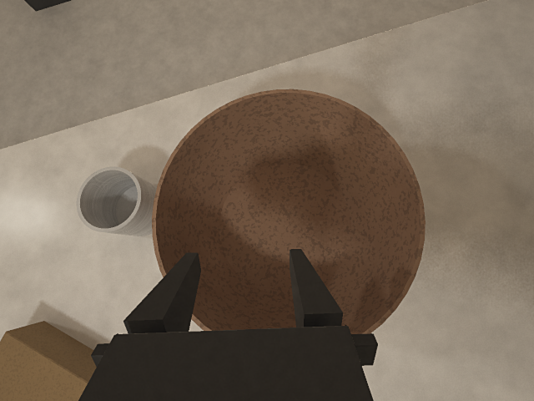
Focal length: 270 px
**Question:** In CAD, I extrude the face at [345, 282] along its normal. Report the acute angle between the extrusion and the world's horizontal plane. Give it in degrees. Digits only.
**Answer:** 22

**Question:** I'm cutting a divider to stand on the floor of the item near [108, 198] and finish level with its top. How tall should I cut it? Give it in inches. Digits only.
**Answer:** 2.3

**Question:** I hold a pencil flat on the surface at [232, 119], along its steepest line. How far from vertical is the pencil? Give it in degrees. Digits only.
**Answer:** 3

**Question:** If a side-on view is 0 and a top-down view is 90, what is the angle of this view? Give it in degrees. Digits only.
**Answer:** 78

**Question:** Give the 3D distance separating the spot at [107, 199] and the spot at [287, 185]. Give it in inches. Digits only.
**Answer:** 8.2

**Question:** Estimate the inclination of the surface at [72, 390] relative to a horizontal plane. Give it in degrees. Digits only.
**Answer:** 0

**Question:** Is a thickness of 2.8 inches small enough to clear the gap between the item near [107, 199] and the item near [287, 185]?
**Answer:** No.

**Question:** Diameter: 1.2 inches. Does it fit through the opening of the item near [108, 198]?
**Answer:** Yes.

